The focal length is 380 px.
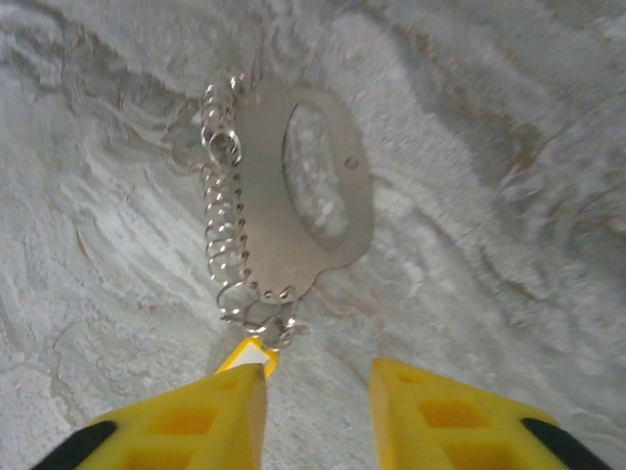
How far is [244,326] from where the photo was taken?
0.665 feet

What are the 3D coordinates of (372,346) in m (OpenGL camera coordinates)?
(0.030, -0.057, -0.195)

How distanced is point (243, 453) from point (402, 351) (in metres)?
0.138

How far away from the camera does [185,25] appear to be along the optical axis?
11.20 inches

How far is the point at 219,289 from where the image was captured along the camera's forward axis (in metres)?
0.213

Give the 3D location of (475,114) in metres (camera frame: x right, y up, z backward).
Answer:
(0.100, 0.075, -0.235)

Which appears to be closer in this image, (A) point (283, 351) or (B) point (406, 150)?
(A) point (283, 351)

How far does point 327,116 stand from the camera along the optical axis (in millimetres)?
245

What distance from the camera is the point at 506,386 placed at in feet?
0.601

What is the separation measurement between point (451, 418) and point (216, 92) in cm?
24.8

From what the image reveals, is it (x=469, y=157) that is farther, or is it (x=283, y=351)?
(x=469, y=157)

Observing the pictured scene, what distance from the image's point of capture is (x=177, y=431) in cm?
7.4

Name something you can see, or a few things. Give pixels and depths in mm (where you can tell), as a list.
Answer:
- small ring [224, 147]
- flat grey metal plate [264, 196]: 230 mm

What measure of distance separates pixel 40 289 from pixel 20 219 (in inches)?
2.05

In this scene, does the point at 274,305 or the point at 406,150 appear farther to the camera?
the point at 406,150

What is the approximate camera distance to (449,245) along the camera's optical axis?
20.9 centimetres

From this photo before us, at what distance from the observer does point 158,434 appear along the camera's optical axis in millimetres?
67

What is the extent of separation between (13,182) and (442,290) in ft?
0.919
